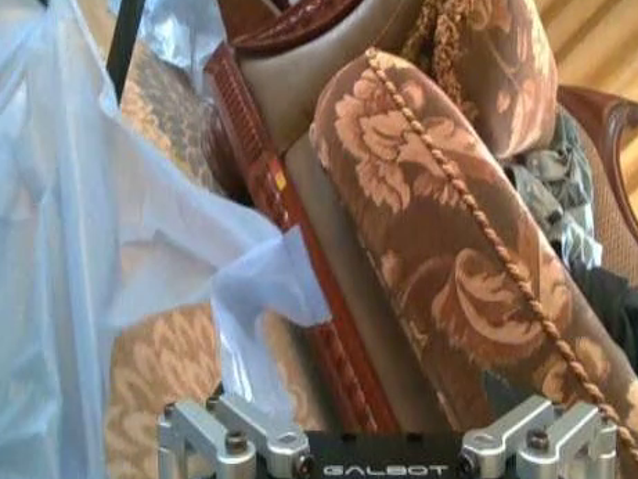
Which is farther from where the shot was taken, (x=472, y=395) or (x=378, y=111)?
(x=378, y=111)

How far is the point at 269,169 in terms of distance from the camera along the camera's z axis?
35.54 inches

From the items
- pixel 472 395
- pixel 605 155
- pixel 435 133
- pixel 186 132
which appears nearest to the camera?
pixel 472 395

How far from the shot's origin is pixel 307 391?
879 millimetres

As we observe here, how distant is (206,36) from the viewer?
1.221 meters

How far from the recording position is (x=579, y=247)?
1.063 meters

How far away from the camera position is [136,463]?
0.545m

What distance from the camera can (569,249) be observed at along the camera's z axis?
1015 mm

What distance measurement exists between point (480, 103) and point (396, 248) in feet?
1.046

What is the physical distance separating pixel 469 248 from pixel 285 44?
0.511 m

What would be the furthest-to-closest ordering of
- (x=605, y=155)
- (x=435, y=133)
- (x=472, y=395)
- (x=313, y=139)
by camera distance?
(x=605, y=155), (x=313, y=139), (x=435, y=133), (x=472, y=395)

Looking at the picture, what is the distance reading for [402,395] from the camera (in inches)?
28.46

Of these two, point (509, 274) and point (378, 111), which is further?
point (378, 111)

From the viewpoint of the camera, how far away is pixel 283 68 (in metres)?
0.920

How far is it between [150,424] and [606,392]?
1.876 feet

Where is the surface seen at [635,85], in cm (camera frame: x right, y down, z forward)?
(149.9, -54.8, 202.0)

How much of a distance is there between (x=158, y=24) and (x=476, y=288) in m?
0.937

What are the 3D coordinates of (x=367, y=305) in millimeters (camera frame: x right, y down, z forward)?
(84, 84, 769)

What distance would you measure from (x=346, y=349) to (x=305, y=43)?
0.456m

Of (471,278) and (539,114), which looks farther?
(539,114)

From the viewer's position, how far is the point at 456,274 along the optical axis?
0.621 m

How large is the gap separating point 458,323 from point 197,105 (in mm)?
786

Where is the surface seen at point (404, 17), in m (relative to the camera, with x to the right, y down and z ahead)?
(0.160, -0.308, 0.821)
